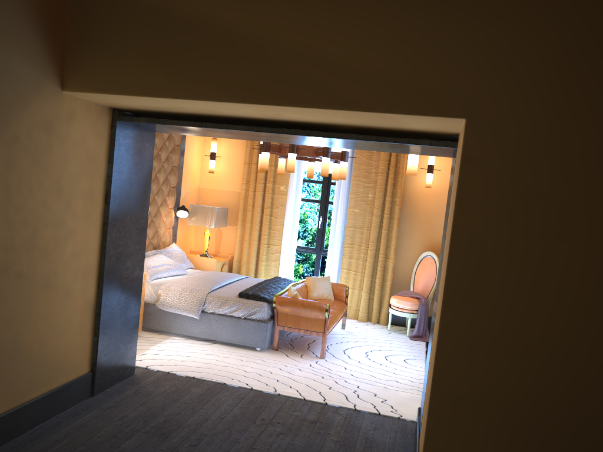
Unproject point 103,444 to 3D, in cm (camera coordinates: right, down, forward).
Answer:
(-126, 132, 331)

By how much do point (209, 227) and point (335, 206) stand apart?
1.87 meters

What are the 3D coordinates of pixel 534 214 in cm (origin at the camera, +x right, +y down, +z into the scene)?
(121, -12, 272)

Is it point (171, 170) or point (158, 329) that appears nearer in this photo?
point (158, 329)

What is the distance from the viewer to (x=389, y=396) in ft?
15.4

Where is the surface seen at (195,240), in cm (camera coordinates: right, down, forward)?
(-170, 6, 836)

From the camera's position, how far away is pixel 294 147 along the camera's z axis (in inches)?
215

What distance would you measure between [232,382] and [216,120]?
7.42 feet

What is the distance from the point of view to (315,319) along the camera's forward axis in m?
5.59

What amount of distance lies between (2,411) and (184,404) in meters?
1.30

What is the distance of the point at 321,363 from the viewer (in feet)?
17.8

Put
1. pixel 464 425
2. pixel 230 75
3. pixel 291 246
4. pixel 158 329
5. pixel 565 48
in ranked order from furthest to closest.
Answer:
pixel 291 246 > pixel 158 329 > pixel 230 75 > pixel 464 425 > pixel 565 48

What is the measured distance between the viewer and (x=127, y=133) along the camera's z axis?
158 inches

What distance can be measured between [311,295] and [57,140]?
13.2 ft

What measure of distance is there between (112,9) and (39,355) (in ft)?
7.42

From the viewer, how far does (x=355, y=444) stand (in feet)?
12.2

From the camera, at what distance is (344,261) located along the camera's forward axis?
25.2 feet

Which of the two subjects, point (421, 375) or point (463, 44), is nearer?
point (463, 44)

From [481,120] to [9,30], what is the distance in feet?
8.57

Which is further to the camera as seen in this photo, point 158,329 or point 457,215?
point 158,329

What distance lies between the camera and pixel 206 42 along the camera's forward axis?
10.1 ft

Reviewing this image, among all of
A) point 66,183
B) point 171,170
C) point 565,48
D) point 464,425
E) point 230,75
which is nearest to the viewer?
point 565,48

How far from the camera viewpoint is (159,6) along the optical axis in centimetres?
315
